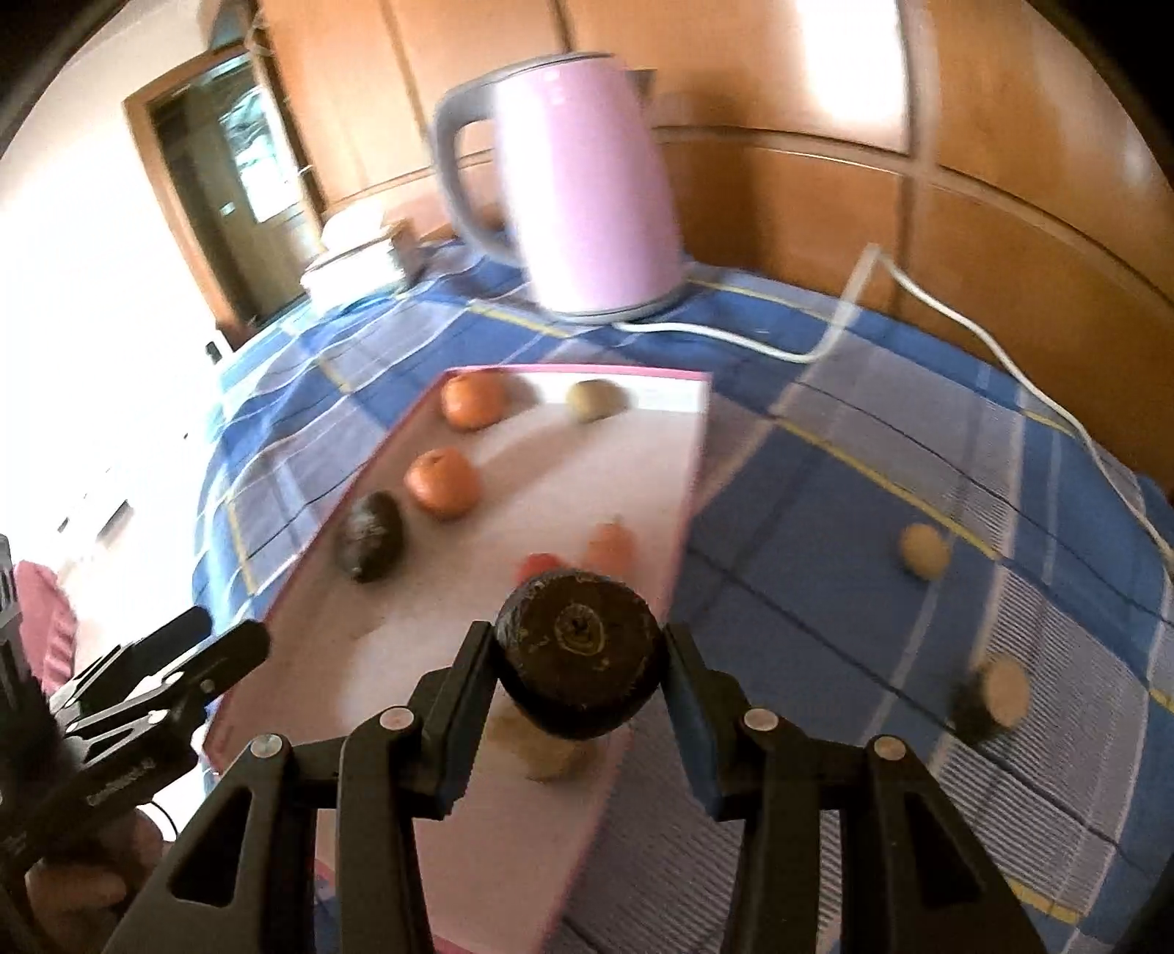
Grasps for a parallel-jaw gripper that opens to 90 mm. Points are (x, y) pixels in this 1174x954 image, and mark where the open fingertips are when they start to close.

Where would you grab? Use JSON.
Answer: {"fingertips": [[901, 608], [938, 521]]}

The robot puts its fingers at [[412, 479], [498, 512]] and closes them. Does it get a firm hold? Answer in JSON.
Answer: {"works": true}

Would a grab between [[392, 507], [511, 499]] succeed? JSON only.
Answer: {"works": false, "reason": "blocked"}

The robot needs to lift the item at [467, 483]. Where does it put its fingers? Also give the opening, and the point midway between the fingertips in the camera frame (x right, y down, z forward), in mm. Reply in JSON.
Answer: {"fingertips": [[402, 484], [489, 528]], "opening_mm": 74, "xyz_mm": [-76, -4, 246]}

